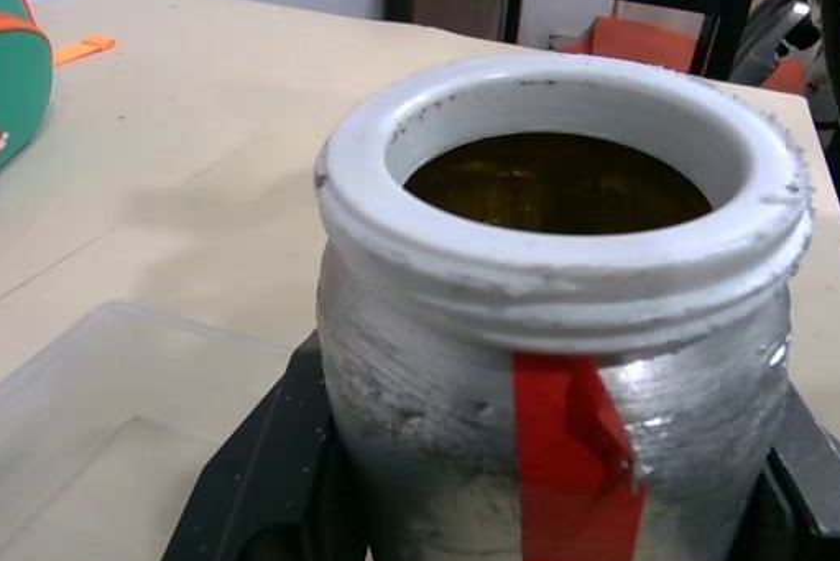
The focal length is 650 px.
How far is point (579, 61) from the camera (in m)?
0.067
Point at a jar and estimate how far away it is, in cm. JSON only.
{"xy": [443, 306], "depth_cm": 5.2}
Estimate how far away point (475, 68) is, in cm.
6.6
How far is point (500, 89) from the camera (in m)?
0.065
